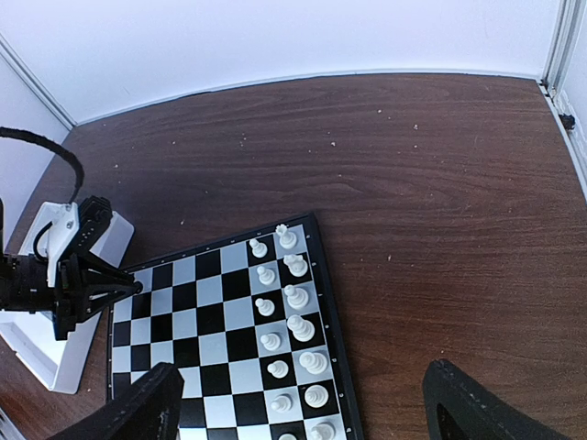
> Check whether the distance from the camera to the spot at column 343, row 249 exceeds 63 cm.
no
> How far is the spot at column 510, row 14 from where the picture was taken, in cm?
32.0 cm
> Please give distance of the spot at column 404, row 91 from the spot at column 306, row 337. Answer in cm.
36.6 cm
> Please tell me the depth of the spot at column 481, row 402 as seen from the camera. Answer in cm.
6.2 cm
